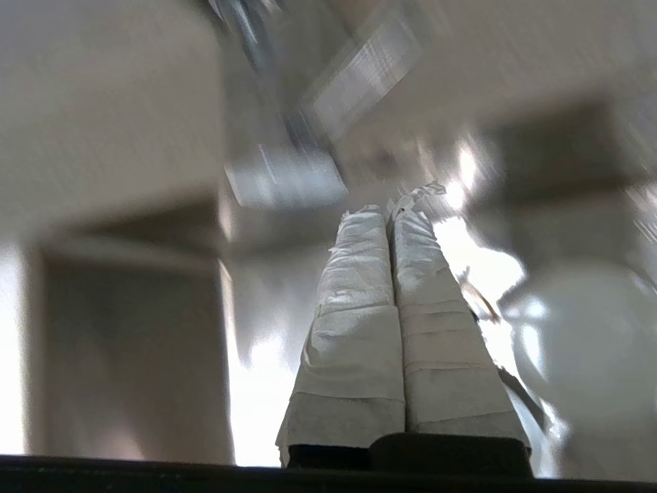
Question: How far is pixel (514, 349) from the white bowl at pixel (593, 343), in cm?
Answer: 6.2 cm

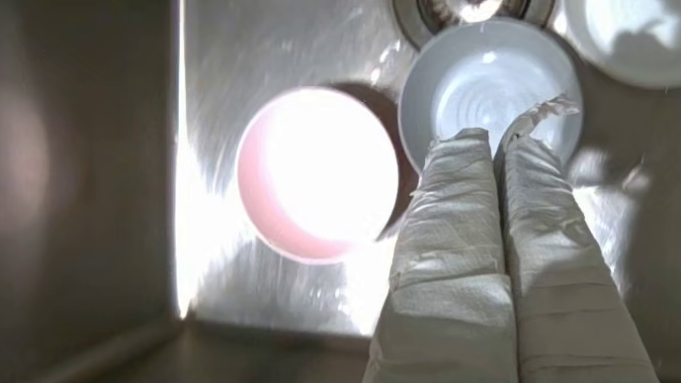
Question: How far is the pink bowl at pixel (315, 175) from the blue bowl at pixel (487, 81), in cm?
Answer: 14.8 cm

